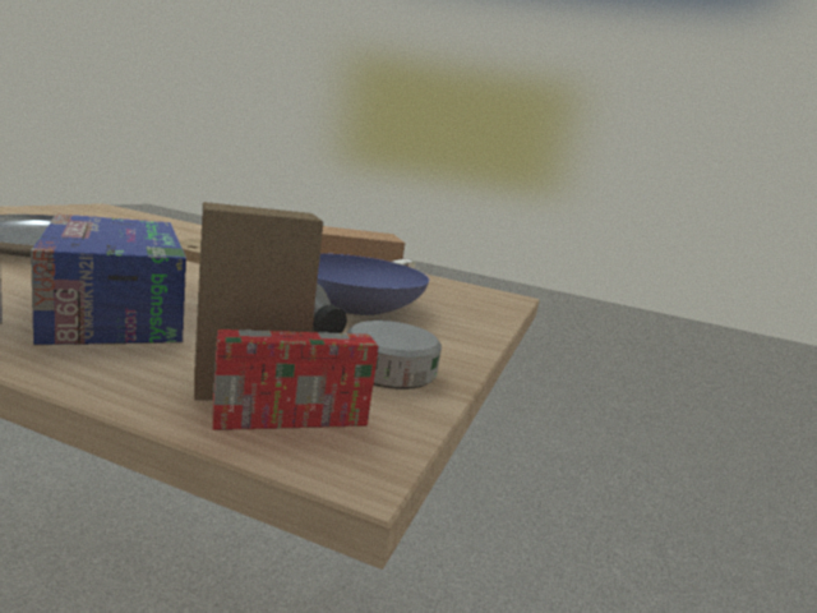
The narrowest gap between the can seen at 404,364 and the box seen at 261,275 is 0.045 m.
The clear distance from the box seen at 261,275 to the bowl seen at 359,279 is 0.159 m.
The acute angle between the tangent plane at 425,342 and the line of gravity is 88°.
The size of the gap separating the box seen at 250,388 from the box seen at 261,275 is 0.021 m.
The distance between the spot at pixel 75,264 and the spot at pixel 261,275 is 0.169 m.
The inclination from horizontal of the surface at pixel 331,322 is 89°.
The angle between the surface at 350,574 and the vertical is 90°.
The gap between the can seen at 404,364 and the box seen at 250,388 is 0.048 m.
